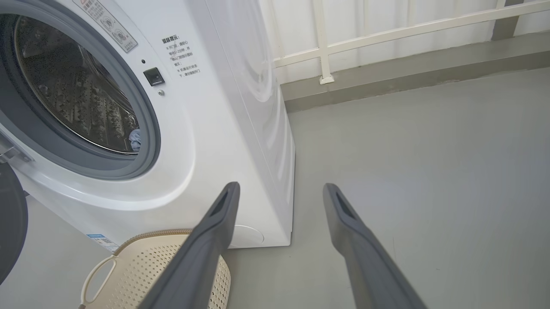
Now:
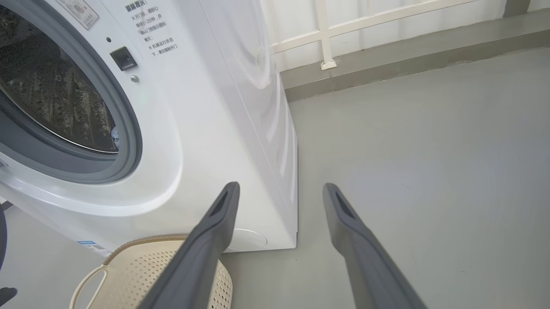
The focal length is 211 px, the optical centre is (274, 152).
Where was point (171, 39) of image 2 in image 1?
[195, 65]
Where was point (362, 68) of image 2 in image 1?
[357, 83]
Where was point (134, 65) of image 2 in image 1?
[162, 82]
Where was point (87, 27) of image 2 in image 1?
[127, 51]
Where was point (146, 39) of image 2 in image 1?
[175, 64]
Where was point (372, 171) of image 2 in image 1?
[362, 179]
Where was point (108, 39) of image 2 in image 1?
[143, 61]
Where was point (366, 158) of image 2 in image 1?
[357, 167]
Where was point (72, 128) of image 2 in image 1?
[90, 129]
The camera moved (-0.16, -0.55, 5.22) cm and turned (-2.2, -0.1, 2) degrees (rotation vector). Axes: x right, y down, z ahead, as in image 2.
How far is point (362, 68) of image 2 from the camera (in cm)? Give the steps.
In image 1: (357, 83)
Lens distortion: small
Without the rotation = (357, 83) rotated by (2.2, 0.1, -2) degrees = (356, 71)
Disparity in x = 356 - 362 = -6 px, too small to triangulate
Estimated depth ≈ 81.8 cm
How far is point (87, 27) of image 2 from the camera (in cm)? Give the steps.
In image 1: (127, 51)
Lens distortion: too large to triangulate
Estimated depth ≈ 20.1 cm
